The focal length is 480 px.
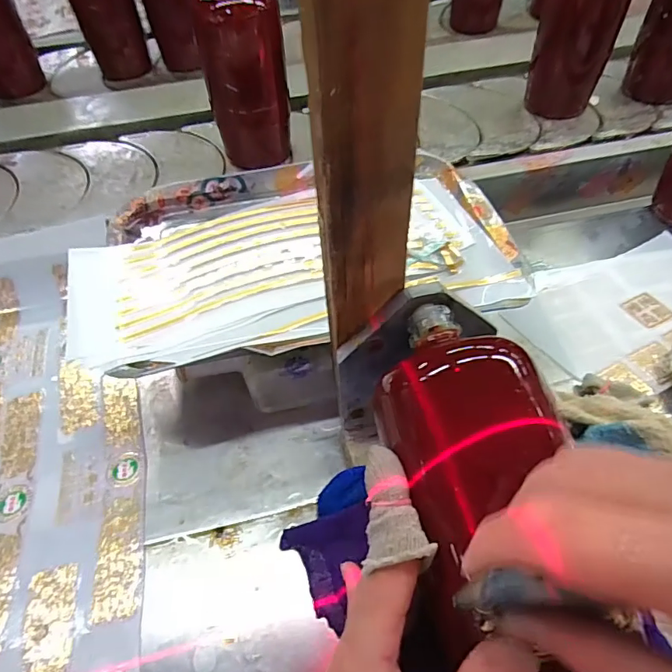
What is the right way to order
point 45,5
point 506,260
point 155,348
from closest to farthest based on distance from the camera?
point 155,348 → point 506,260 → point 45,5

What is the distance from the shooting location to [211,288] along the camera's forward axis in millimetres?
359

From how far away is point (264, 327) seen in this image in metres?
0.341

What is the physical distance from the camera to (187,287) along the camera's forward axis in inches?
14.26

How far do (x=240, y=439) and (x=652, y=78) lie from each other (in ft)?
2.126

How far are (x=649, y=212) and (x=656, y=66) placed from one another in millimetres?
215

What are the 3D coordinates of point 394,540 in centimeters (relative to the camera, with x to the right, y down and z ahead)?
(2.3, 8.1, 18.9)

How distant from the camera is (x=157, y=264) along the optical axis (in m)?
0.372

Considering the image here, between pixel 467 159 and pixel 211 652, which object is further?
pixel 467 159

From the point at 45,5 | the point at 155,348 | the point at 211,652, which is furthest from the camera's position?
the point at 45,5

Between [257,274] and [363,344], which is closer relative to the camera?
[363,344]

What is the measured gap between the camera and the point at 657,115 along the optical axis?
1.890 ft

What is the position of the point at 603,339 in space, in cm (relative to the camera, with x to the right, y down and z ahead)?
(22.0, 0.3, 39.3)

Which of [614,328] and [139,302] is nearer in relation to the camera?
[139,302]

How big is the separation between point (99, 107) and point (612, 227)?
630 millimetres

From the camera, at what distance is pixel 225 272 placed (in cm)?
37.1

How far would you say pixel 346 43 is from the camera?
0.160m

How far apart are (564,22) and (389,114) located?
1.573ft

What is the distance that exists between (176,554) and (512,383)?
0.739ft

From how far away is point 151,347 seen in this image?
32.2 centimetres

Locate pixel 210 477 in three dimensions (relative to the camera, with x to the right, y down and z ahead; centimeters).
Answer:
(-8.6, 9.7, 32.9)

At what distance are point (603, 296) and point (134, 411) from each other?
40.7 cm

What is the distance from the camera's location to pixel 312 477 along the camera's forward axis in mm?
324
